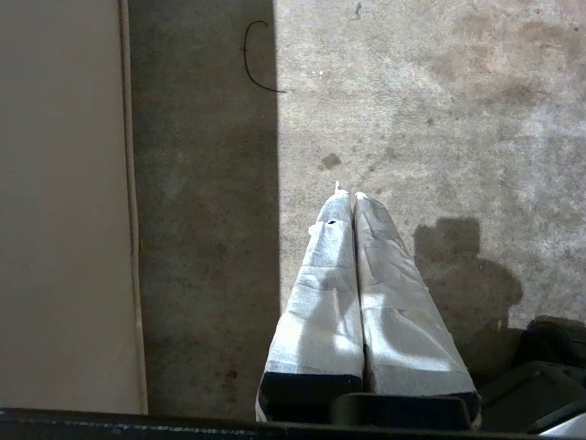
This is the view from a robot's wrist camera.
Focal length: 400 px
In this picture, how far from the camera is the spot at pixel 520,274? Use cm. 52.7 centimeters
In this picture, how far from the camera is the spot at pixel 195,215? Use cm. 54.0 centimeters
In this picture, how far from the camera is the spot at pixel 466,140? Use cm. 51.1 centimeters
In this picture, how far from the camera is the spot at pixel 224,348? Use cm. 56.0 centimeters
